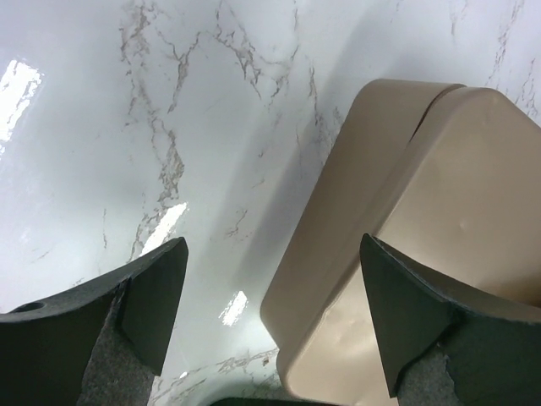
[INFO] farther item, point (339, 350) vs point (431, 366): point (339, 350)
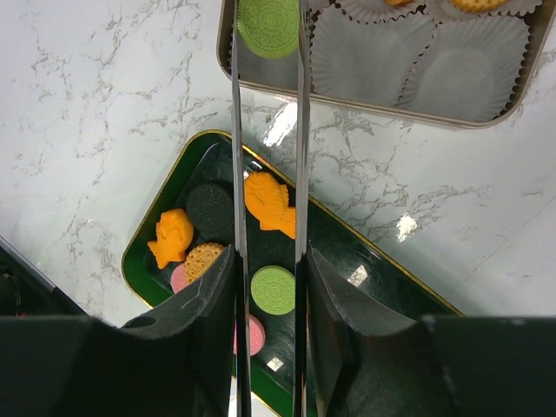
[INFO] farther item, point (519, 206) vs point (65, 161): point (65, 161)
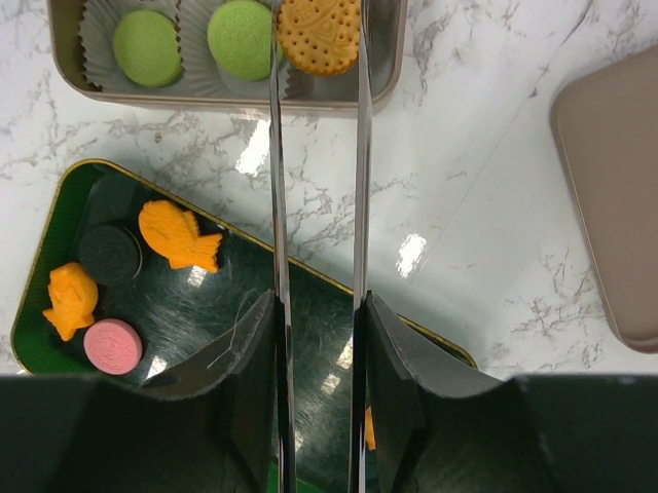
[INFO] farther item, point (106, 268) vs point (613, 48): point (106, 268)
